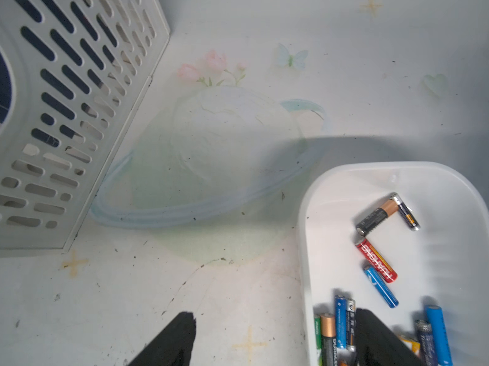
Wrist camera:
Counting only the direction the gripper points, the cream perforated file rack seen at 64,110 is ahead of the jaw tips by 11.1 centimeters.
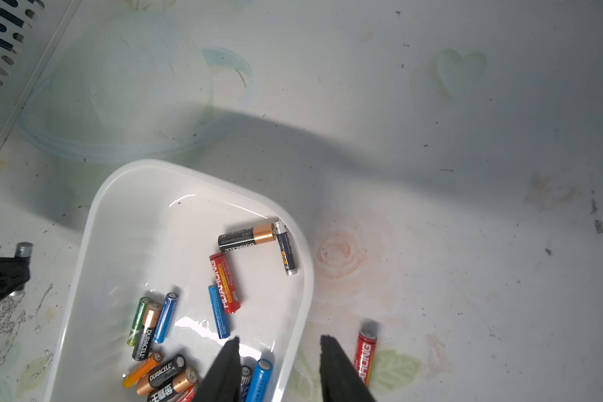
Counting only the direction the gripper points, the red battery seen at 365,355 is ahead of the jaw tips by 5.8 centimeters.
